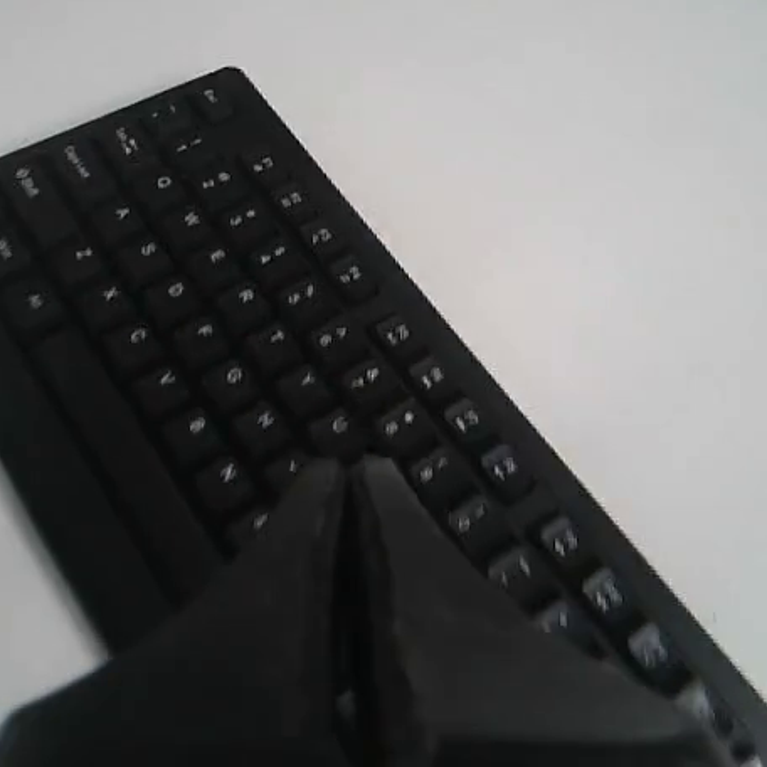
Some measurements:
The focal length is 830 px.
Is the keyboard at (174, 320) positioned to the left or right of the gripper in this frame? Reply in plain English. To grasp the keyboard, the jaws have to slide left.
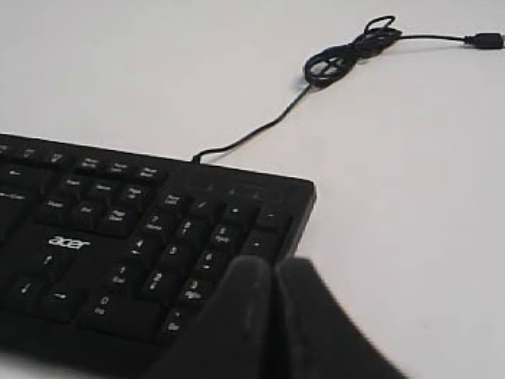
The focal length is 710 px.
Is the keyboard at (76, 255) positioned to the left or right of the gripper in this frame? Reply in plain English. To grasp the keyboard, the jaws have to slide left.
